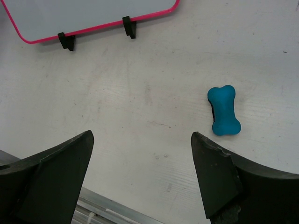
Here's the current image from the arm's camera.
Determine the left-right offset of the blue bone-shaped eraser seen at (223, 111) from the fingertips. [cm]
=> 11.3 centimetres to the right
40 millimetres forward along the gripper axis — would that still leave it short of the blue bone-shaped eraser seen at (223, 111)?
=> yes
